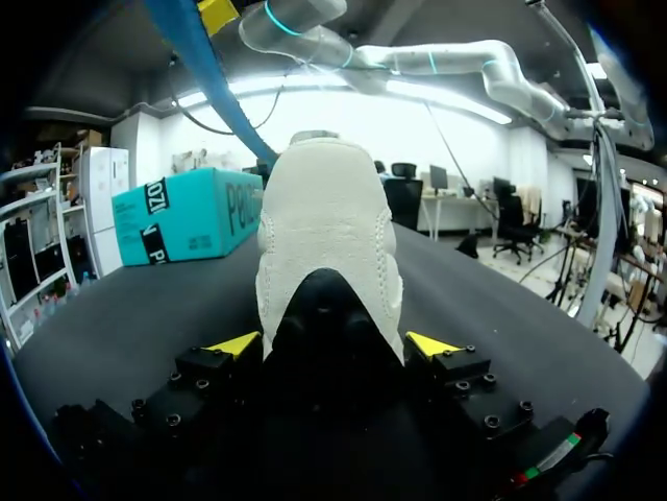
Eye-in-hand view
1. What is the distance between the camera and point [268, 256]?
about 0.081 metres
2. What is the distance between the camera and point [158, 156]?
about 2.596 metres
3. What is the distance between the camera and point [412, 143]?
about 3.093 metres
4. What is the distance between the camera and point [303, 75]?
about 2.169 metres
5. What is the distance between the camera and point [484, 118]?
about 3.009 metres
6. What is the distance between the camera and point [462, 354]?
about 0.067 metres
